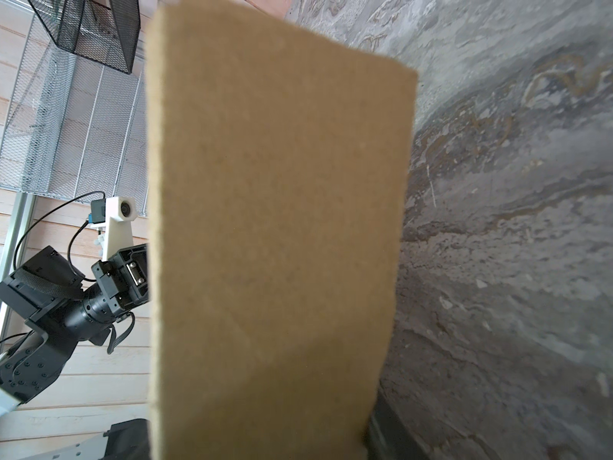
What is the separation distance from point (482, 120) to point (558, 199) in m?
0.052

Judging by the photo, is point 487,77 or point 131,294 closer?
point 487,77

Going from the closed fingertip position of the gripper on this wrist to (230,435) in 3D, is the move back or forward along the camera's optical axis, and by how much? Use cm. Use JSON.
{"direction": "back", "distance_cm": 4.2}

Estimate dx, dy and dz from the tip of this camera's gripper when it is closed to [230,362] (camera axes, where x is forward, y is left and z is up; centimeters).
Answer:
(-4.3, 0.3, 2.3)

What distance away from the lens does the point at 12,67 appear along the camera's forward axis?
1.651ft

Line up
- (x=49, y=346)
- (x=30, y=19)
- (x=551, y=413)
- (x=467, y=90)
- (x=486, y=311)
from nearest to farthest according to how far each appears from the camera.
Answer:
(x=551, y=413) → (x=486, y=311) → (x=467, y=90) → (x=49, y=346) → (x=30, y=19)

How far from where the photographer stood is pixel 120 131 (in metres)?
0.597

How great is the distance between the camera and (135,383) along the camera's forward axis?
2.169 ft

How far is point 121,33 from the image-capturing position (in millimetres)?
405

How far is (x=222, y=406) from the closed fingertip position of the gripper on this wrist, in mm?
46

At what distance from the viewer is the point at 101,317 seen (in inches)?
12.08

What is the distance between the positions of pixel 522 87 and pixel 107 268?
0.388 meters

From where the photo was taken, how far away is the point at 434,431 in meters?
0.139

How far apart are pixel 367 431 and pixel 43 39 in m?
0.890

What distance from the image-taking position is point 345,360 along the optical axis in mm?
62

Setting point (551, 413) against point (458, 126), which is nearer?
point (551, 413)

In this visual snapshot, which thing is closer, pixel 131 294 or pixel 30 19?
pixel 131 294

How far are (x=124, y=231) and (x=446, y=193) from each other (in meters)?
0.370

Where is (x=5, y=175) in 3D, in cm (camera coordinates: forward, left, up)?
(47.6, 64.6, 11.0)

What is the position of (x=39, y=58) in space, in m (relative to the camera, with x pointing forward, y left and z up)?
(0.513, 0.611, 0.370)

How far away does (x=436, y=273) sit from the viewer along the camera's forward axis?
0.153 meters

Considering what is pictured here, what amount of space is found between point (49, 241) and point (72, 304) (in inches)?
16.55

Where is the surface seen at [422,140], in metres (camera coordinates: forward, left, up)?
(0.175, -0.073, 0.054)

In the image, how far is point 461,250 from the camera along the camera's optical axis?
0.143 m

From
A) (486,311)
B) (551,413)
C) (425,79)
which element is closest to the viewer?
(551,413)

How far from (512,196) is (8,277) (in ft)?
1.558

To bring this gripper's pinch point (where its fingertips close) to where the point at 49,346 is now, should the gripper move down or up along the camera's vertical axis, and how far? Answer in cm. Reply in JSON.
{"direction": "down", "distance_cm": 8.8}
